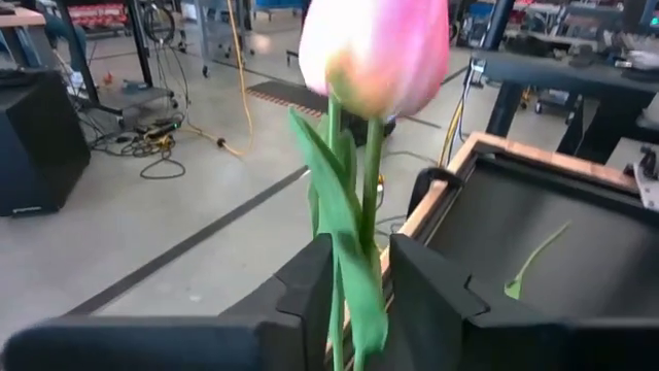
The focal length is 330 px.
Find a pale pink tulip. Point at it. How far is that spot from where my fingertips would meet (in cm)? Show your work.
Where the fingertips would meet: pixel (363, 247), depth ≈ 11.0 cm
Pale pink tulip: pixel (374, 42), depth ≈ 9.4 cm
Forward = object depth - fingertip depth = 9.4 - 11.0 = -1.6 cm
Right of the fingertips ≈ 0.2 cm
Down from the fingertips ≈ -6.0 cm
Total distance = √(forward² + right² + down²) = √((-1.6)² + 0.2² + (-6.0)²) = 6.2 cm
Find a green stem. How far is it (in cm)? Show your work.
Pixel: (376, 125)
Edges: (364, 248), (377, 119)
Size in pixels = √((377 - 364)² + (248 - 119)²) = 130 px
Physical size ≈ 4.5 cm
Distance = focal length · physical size / size in pixels = 330 · 4.5 / 130 = 11.4 cm
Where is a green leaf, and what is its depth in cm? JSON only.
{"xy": [365, 299], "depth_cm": 11.8}
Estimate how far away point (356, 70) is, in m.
0.10
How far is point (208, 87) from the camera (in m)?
3.49
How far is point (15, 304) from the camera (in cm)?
129.0
